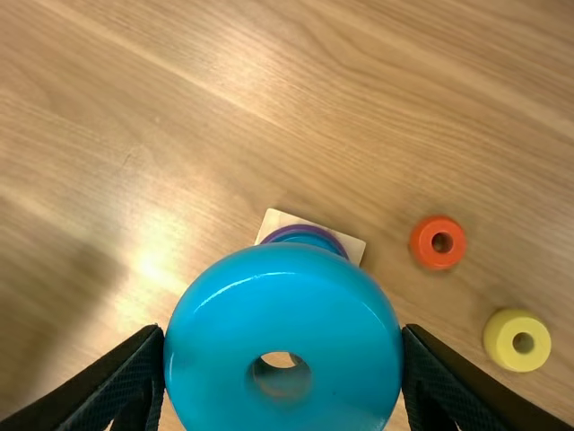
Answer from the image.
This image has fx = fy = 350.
What depth does the camera see the point at [140, 218] at? Measure in centimeters.
Answer: Approximately 30.0 centimetres
How long would a straight line from the point at [140, 218] to the point at [321, 189] be? Measure in centimeters.
Answer: Approximately 15.8 centimetres
the point at [342, 347] vs the point at [263, 209], which is further away
Answer: The point at [263, 209]
What's the depth to the point at [24, 314]? Measure in centimeters.
Answer: Approximately 30.0 centimetres
The point at [321, 189] or the point at [195, 368], which one's closer?
Answer: The point at [195, 368]
